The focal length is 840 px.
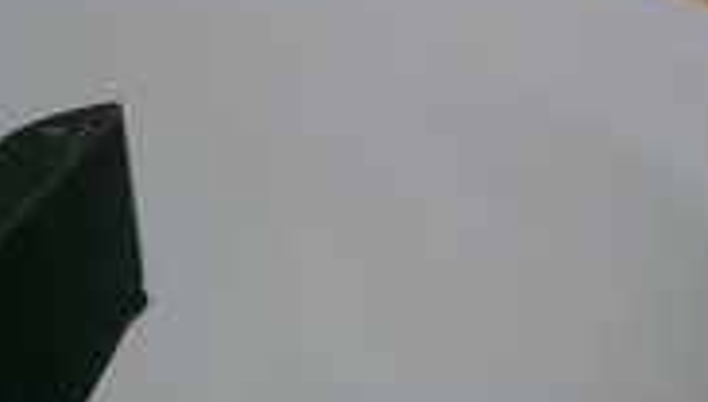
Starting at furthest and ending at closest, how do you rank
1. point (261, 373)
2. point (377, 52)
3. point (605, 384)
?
point (377, 52) > point (261, 373) > point (605, 384)

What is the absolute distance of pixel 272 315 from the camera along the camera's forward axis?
12.24 inches

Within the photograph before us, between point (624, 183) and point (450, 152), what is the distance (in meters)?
0.068

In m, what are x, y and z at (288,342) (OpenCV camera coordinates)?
(-0.023, 0.050, 0.304)

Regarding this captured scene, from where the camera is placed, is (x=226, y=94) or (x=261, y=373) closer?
(x=261, y=373)

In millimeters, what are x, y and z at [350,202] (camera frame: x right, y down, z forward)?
(-1, 1, 328)

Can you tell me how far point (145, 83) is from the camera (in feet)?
1.264

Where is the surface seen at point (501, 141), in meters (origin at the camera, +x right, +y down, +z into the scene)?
(0.058, -0.024, 0.326)

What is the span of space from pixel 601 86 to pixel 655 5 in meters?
0.049

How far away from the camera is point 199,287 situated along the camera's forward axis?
324 mm

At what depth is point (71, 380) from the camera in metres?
0.086

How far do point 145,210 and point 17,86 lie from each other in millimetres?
107

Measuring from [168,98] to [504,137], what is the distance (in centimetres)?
15.1

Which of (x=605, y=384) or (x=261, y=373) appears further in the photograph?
(x=261, y=373)

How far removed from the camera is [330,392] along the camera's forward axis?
291 mm

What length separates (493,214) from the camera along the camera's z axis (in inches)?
12.20

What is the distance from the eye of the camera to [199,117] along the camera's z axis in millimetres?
368

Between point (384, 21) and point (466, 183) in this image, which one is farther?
point (384, 21)

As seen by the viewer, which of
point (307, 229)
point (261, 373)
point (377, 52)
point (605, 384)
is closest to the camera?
point (605, 384)

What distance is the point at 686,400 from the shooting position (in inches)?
10.20

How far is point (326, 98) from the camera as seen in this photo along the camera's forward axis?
0.356 m

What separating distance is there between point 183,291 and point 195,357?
28mm

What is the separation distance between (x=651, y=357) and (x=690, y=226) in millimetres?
51
